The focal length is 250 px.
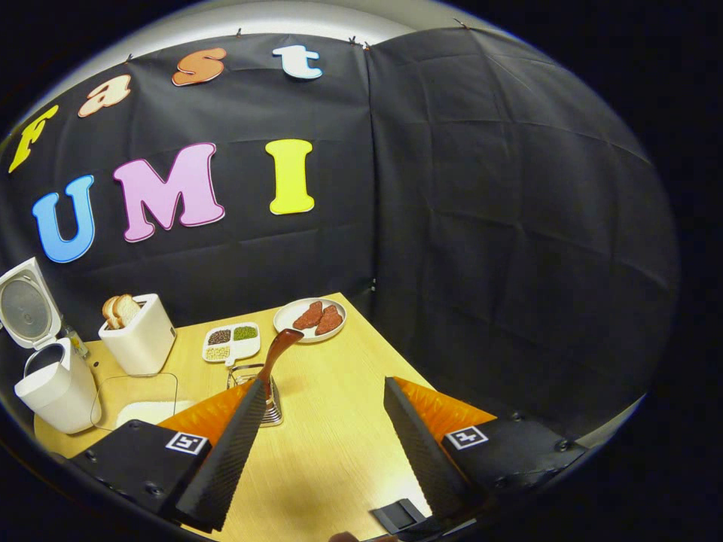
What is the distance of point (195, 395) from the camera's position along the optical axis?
34.9 cm

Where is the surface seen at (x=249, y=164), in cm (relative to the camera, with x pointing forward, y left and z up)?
(65.2, 34.5, 39.9)

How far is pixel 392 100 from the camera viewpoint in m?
0.717

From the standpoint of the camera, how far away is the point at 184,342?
0.520 meters

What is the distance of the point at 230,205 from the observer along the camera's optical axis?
66.1 cm

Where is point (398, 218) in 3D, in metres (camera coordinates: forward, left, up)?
(0.892, -0.143, 0.223)

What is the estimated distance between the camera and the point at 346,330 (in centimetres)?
59.7

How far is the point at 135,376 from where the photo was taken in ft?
1.138

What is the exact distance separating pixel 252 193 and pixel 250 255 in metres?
0.237

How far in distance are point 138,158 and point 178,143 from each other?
0.497ft

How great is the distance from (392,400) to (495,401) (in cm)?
89.9

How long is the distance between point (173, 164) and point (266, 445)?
86.7cm

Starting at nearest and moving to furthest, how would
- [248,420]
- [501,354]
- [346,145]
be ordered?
[248,420] < [501,354] < [346,145]

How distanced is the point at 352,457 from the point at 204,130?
100.9 cm

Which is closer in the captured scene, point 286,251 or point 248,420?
point 248,420

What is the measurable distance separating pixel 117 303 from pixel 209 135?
2.092ft

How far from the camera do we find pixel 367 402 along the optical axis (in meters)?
0.377

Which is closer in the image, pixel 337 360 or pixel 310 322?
pixel 337 360

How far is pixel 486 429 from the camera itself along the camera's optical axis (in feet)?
0.216

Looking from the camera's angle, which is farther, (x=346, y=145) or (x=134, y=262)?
(x=346, y=145)

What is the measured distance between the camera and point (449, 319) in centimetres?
81.8

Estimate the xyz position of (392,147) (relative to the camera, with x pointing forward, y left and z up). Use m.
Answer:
(0.810, -0.137, 0.529)

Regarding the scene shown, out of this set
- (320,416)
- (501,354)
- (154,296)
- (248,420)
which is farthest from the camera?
(501,354)
